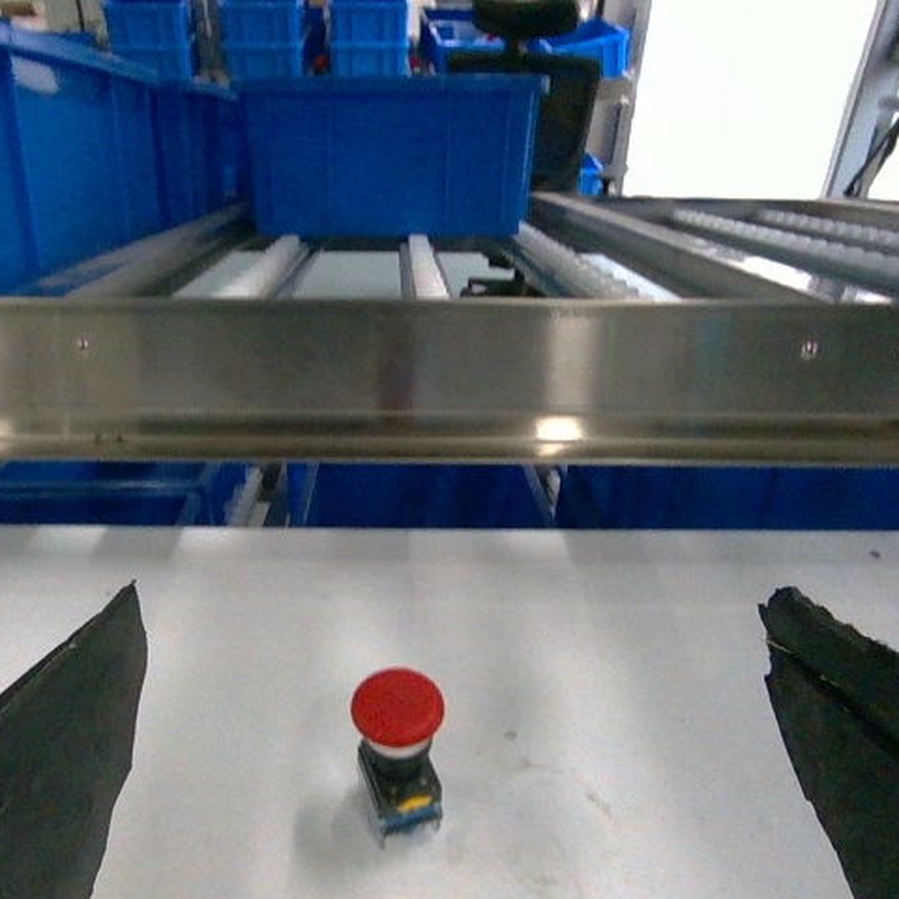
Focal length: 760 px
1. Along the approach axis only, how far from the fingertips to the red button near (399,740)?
roughly 125 mm
